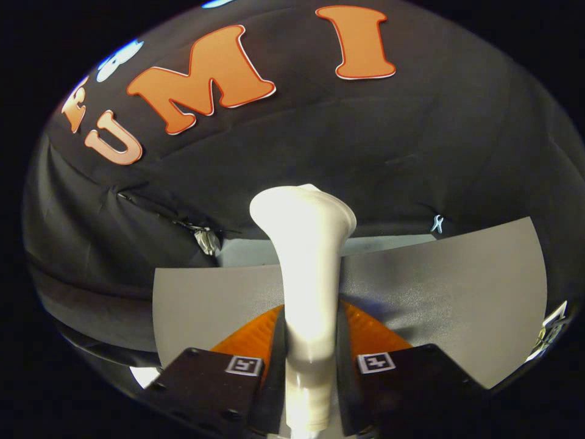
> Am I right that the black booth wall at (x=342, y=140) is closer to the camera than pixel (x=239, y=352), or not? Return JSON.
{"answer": false}
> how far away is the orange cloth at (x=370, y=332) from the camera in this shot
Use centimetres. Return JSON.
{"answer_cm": 8.4}
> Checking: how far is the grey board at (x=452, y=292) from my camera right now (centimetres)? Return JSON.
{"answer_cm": 12.7}
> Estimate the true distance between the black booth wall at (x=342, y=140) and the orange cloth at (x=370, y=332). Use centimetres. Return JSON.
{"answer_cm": 62.8}
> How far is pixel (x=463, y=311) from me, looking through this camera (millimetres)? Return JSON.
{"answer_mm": 114}
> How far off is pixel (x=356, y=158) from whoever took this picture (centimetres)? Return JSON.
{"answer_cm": 64.2}
